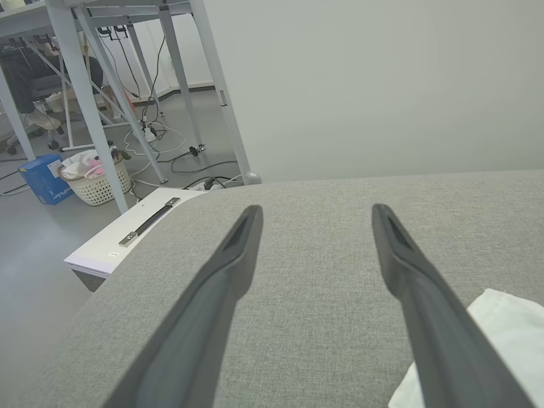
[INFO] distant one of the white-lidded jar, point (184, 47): Not in view
[INFO] pixel of the white basket: (96, 181)
[INFO] dist point (144, 229) to point (383, 230): 769 millimetres
[INFO] blue box pixel: (45, 178)
